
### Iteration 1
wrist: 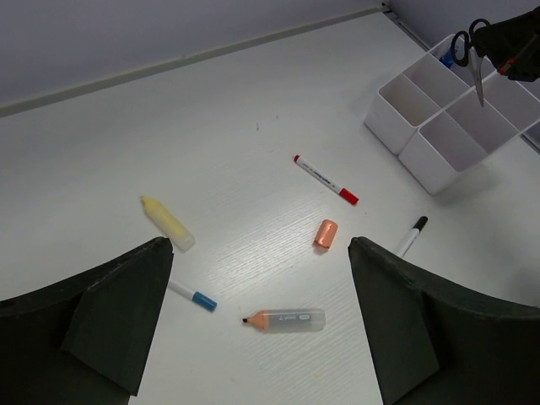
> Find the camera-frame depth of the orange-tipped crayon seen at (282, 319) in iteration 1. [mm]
403mm
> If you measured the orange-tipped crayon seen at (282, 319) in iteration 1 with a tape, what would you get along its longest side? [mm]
103mm

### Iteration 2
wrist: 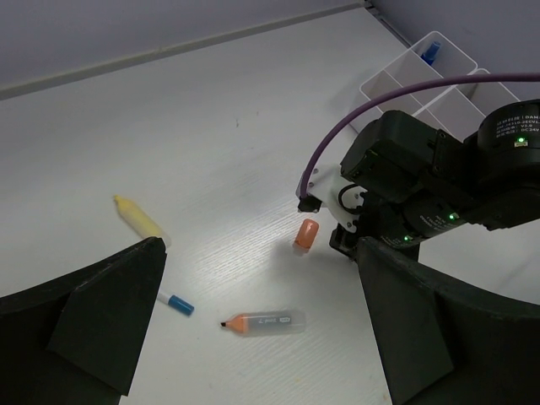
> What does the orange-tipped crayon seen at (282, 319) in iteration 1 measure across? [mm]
28mm
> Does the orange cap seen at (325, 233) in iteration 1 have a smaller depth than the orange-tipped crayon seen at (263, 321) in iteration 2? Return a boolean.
false
